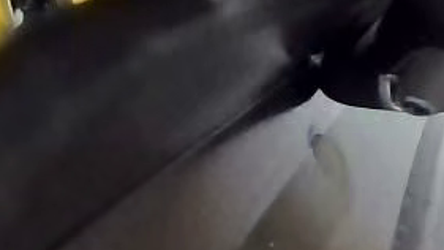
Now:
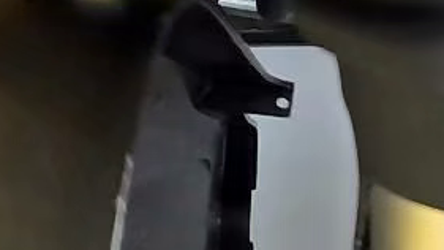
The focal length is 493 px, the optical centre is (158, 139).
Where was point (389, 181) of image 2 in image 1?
on the gripper
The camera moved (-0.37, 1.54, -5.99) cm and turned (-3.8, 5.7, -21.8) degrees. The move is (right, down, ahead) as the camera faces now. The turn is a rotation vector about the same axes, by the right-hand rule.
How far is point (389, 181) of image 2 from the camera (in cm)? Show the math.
Same point in image 1: it moves with the camera, so can't triangulate
Estimated depth ≈ 6.8 cm
